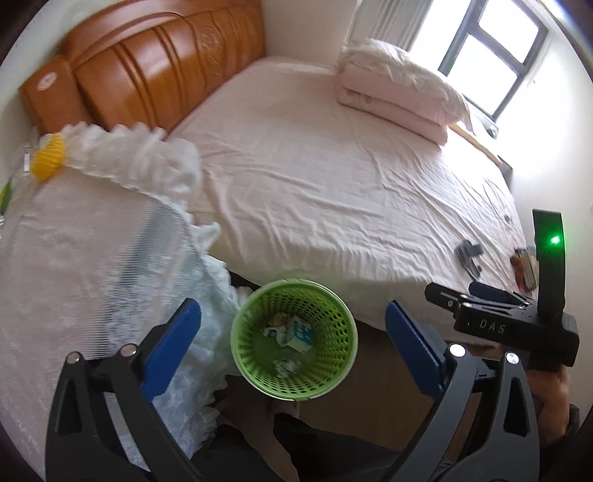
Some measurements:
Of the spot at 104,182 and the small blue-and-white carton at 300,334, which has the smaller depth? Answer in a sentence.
Out of the spot at 104,182 and the small blue-and-white carton at 300,334, closest to the camera is the spot at 104,182.

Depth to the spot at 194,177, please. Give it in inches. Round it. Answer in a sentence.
The spot at 194,177 lies at roughly 11 inches from the camera.

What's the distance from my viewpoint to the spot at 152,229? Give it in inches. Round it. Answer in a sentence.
The distance from the camera to the spot at 152,229 is 9 inches.

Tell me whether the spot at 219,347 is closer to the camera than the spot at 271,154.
yes

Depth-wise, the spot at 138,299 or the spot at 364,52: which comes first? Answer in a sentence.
Between the spot at 138,299 and the spot at 364,52, the one closer to the camera is the spot at 138,299.

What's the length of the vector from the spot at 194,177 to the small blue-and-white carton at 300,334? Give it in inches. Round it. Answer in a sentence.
The estimated distance from the small blue-and-white carton at 300,334 to the spot at 194,177 is 20 inches.

